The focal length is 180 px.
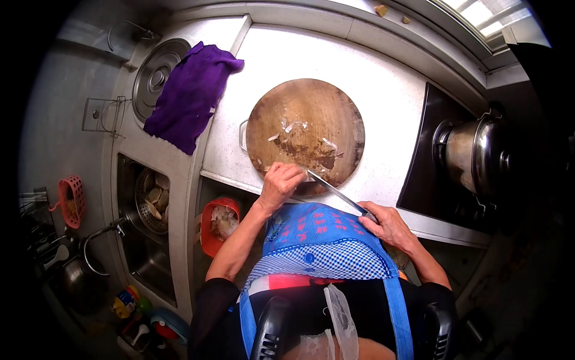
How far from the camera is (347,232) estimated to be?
0.999 feet

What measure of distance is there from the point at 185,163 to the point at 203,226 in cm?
29.3

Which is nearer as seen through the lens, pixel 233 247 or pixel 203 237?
pixel 233 247

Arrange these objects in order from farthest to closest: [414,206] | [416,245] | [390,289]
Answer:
[414,206]
[416,245]
[390,289]

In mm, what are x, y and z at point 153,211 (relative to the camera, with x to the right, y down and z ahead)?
(-730, 163, 685)

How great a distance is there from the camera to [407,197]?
0.530m

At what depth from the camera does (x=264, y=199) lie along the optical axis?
1.324ft

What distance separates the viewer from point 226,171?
21.30 inches

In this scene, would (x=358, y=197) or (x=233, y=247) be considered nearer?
(x=233, y=247)

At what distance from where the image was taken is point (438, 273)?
0.279 meters

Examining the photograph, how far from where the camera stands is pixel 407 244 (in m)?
0.306

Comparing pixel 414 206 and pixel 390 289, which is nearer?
pixel 390 289

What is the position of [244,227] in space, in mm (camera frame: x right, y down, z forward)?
(-126, 109, 387)

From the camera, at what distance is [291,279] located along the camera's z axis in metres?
0.220

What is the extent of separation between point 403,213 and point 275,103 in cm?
53.1

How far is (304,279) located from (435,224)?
62.0 cm

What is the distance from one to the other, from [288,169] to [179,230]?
46.8cm

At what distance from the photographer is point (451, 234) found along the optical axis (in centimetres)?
57.1

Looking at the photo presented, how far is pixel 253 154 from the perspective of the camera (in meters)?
0.491

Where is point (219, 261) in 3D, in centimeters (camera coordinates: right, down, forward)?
(-17.4, 17.9, 34.1)

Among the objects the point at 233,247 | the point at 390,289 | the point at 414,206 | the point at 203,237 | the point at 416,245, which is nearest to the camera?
the point at 390,289

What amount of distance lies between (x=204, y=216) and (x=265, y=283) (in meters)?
0.543

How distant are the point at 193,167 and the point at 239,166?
0.149 m
